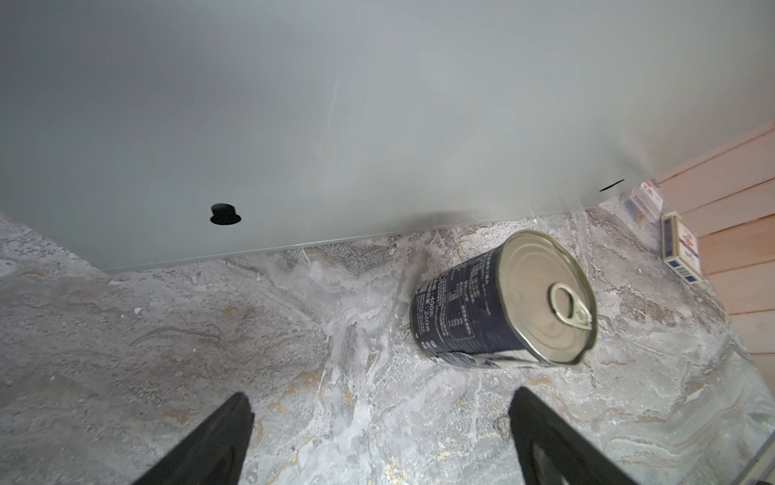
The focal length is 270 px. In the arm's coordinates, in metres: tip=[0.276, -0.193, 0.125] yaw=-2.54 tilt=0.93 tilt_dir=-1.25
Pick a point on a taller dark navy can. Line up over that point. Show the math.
Taller dark navy can: at (503, 302)
Spot straight below the gripper: (320, 392)
Offset right in the image ≈ 0.074 m
Offset up in the image ≈ 0.042 m
Image right, in the arm's axes = (cos(yaw), sin(yaw)) = (cos(-2.54), sin(-2.54)) = (-0.824, -0.566)
Image up, in the arm's axes = (-sin(yaw), cos(yaw)) = (0.566, -0.824)
Move = offset right · image right + offset up · image up = 0.074 · (-0.824, -0.566) + 0.042 · (0.566, -0.824) = (-0.037, -0.076) m
Goal = tip + move = (0.276, -0.193) + (-0.037, -0.076) = (0.239, -0.269) m
Distance to move = √((-0.037)² + (-0.076)²) = 0.085 m
Lined up to begin with (within 0.02 m)? 0.085 ≥ 0.02, so no
